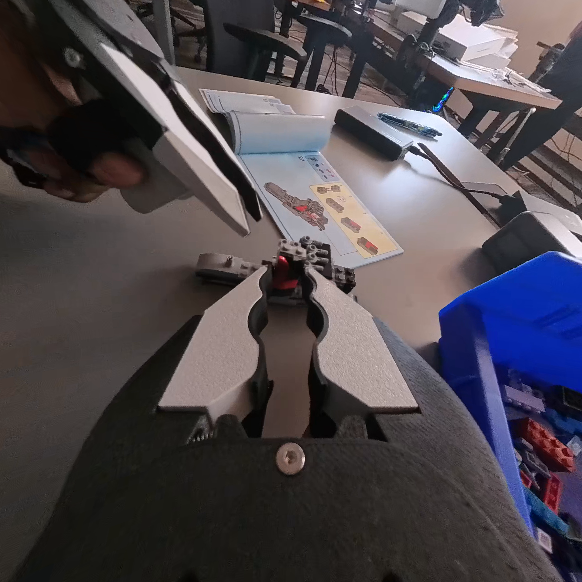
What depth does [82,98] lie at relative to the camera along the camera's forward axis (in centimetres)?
11.8

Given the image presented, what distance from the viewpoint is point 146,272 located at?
0.615 ft

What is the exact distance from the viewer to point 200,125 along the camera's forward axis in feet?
0.538

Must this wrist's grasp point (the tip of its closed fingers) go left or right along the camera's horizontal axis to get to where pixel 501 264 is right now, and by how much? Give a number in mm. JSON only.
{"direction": "right", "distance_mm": 251}

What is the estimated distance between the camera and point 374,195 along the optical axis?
32.5 centimetres

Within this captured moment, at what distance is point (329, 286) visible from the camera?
11.4cm

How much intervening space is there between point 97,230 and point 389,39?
146.8 centimetres

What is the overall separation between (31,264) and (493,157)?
1.970m

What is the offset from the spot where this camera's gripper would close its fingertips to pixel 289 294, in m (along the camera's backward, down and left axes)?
(-0.008, 0.017, -0.001)

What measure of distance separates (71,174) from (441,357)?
0.300 m

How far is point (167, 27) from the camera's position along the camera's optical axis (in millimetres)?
1163

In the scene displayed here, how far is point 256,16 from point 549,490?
4.662 ft

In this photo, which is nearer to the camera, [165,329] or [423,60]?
[165,329]

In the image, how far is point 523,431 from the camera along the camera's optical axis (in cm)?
17.8

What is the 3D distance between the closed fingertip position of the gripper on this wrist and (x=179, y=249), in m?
0.109

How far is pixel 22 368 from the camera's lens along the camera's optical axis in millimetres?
137

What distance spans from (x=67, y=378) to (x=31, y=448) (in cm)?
3.4

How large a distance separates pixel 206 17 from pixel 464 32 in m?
1.115

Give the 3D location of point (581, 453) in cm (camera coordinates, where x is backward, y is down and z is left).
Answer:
(-18.5, 12.4, -22.0)

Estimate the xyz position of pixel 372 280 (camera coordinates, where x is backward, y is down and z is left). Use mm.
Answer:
(-239, -10, -80)

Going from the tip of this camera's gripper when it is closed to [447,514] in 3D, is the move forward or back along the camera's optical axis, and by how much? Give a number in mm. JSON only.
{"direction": "back", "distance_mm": 109}

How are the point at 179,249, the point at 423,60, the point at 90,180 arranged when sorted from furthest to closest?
the point at 423,60, the point at 179,249, the point at 90,180

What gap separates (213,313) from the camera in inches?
3.75

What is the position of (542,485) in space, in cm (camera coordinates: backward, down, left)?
(-16.3, 13.0, -16.8)

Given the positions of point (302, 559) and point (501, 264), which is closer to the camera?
point (302, 559)

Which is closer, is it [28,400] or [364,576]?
[364,576]

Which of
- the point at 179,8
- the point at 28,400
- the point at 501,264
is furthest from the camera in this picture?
the point at 179,8
